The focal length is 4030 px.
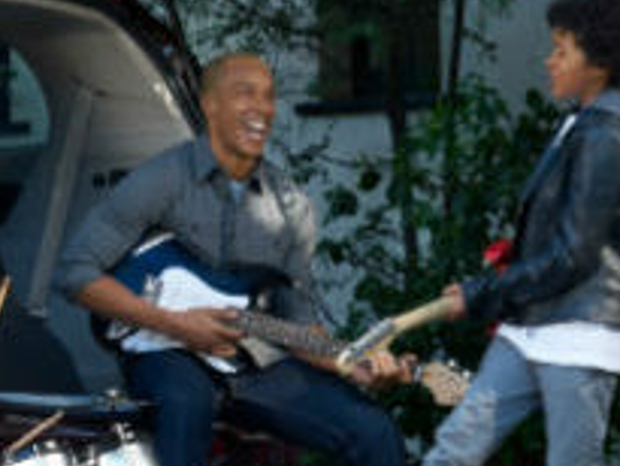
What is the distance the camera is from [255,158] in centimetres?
920

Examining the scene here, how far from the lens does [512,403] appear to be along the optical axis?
908 cm

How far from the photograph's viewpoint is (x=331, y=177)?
13.9 meters

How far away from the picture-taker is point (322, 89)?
14.0 metres

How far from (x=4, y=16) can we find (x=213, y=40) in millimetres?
4109

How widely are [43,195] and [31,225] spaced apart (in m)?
0.08

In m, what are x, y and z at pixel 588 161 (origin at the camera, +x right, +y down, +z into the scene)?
(0.60, -0.15, 8.87)

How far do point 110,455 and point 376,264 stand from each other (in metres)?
4.84

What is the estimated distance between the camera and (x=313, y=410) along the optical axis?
30.1 feet

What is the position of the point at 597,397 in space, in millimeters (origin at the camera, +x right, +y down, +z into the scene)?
(624, 360, 8981)

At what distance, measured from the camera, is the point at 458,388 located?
29.6 ft

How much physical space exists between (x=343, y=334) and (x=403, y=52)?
1379mm

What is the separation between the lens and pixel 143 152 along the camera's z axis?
9597 mm

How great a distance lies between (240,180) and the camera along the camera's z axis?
9.22 meters

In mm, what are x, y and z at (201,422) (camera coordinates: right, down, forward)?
(-243, 423, 9060)

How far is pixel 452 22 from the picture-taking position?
13.8m

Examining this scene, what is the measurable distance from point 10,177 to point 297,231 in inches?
28.6
